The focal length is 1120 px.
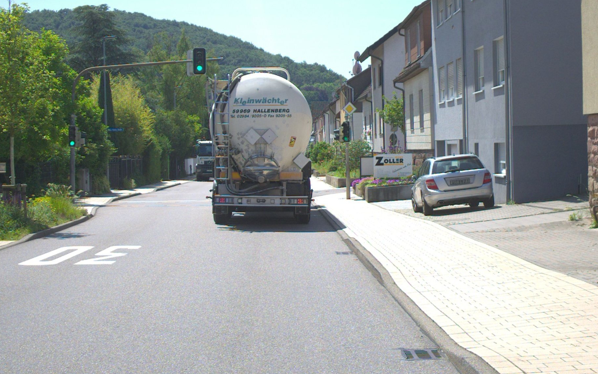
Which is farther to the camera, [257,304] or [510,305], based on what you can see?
[257,304]

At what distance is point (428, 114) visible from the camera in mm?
46105

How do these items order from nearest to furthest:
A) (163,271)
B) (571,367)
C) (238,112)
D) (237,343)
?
(571,367), (237,343), (163,271), (238,112)

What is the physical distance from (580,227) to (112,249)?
28.6 feet

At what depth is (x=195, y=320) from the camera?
11335mm

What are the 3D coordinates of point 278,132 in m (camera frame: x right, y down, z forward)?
(-0.47, -1.29, 26.73)

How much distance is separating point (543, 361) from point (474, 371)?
505mm

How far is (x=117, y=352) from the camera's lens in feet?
30.4

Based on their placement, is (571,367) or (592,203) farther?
(592,203)

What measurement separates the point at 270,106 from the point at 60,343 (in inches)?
672

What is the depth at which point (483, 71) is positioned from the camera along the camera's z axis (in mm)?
33450

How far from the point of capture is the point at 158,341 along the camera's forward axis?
10.0 metres

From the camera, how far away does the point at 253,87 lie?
2681cm

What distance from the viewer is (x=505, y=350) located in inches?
352

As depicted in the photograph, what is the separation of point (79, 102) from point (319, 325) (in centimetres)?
3505

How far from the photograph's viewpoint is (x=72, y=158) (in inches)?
1880

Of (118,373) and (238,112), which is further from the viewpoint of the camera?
(238,112)

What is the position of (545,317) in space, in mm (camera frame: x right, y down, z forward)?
(2299, 1206, 10490)

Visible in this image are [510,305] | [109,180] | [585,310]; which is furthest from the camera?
[109,180]

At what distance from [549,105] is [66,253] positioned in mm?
13331

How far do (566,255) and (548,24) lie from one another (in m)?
13.0

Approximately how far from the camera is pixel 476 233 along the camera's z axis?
21.0m

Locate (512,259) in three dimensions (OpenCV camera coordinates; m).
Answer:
(3.02, 1.02, 15.90)
